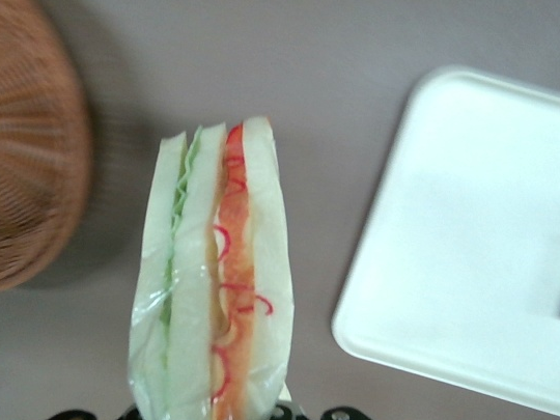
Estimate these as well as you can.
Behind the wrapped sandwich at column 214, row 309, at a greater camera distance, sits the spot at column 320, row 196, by 25.7 cm.
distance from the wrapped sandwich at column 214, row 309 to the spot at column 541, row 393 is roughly 41.6 cm
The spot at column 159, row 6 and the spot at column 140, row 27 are 2.3 cm apart.
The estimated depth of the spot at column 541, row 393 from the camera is 38.0 cm.
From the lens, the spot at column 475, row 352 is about 37.6 cm away.
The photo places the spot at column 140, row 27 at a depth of 33.2 cm.
